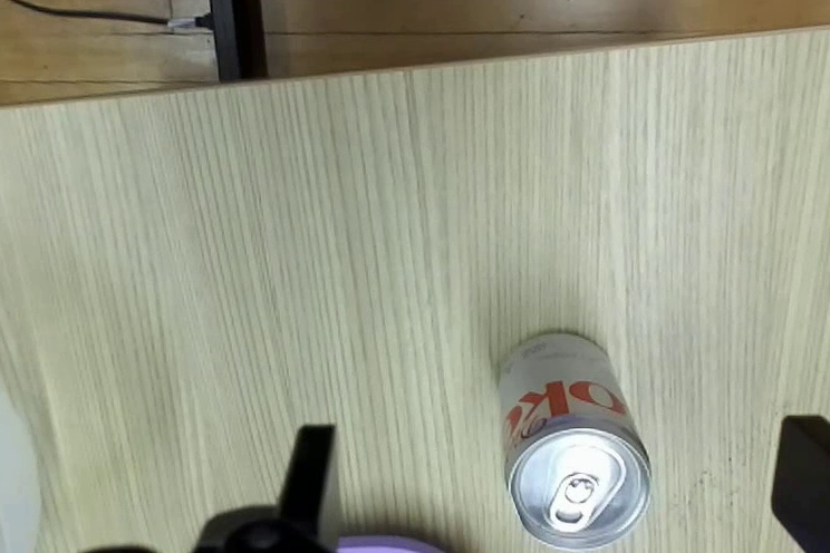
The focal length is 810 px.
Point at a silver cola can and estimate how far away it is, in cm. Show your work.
Pixel: (578, 461)
Opposite edges: (505, 467), (630, 417)
Apparent span = √((630 - 505)² + (467 - 417)²) = 135 px
Real span ≈ 5.3 cm
Distance = focal length · real span / apparent span = 810 · 5.3 / 135 = 31.8 cm
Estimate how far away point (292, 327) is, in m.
0.41
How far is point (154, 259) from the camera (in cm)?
40.3
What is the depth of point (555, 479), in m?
0.31
